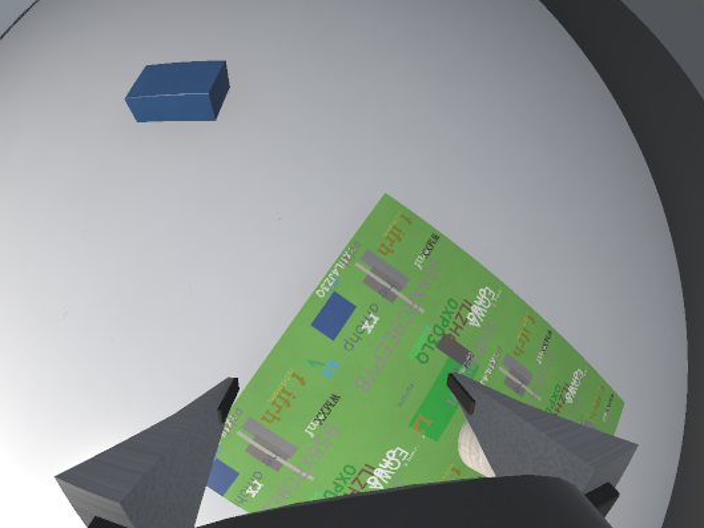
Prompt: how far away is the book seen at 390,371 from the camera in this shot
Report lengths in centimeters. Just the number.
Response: 13.2

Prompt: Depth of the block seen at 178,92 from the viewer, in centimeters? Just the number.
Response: 13.8

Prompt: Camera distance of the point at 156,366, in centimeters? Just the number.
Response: 12.0

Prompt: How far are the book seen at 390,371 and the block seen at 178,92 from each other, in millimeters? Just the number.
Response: 190

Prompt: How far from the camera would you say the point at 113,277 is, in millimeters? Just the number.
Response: 127

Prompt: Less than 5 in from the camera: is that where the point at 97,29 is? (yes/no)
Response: No

